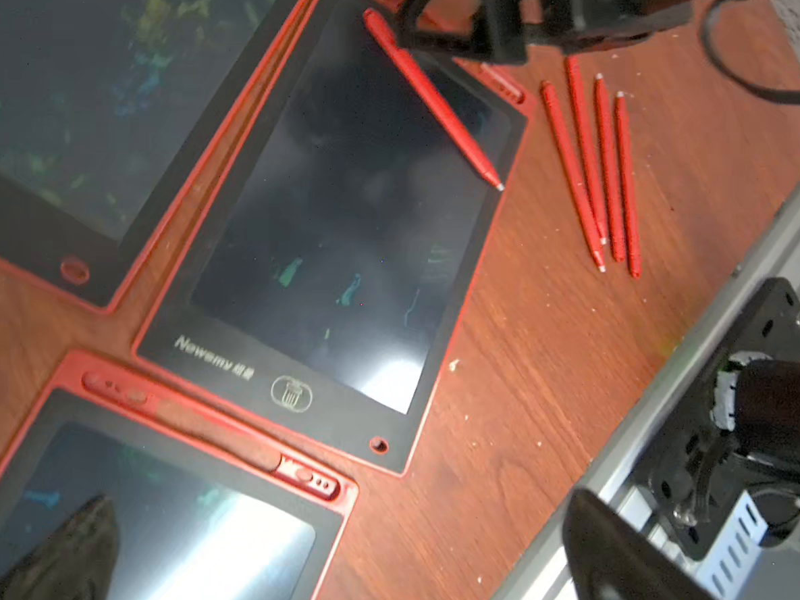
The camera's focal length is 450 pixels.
Q1. how to center the jaws on the stylus? left or right, up or down, how much
Give it in centimeters.
A1. right 4.8 centimetres, up 4.2 centimetres

Q2. how far is the stylus in front of gripper along the direction its pointing
Give it in centimeters.
A2. 19.3 centimetres

Q3. I want to know the distance between the gripper fingertips and the tablet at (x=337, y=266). Give it in centimeters.
A3. 13.5 centimetres

